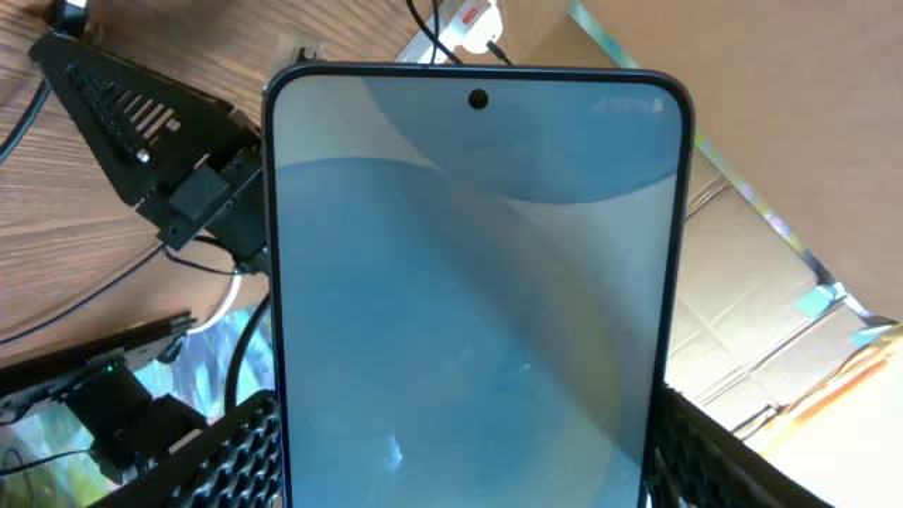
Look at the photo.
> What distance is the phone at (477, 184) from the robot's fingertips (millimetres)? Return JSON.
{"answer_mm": 49}
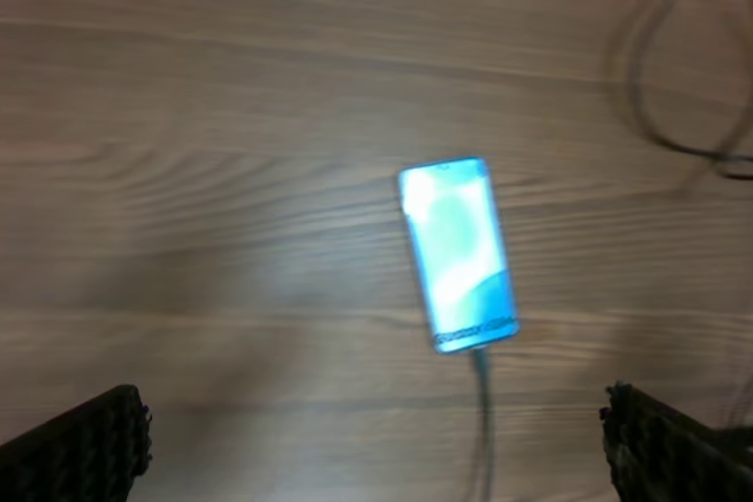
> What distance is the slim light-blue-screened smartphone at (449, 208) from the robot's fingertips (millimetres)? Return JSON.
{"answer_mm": 302}
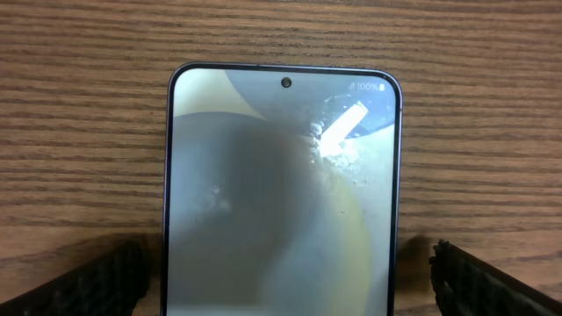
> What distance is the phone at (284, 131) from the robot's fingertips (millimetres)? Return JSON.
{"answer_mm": 43}
